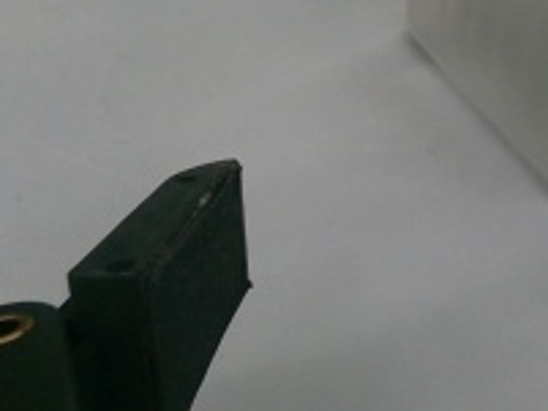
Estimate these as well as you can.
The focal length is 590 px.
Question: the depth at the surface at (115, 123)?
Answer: Maybe 24 cm.

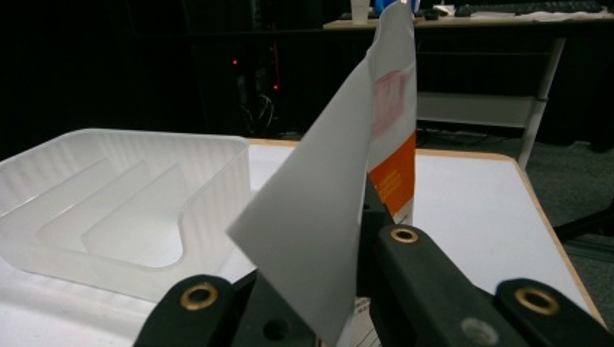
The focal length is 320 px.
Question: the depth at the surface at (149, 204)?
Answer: Maybe 31 cm.

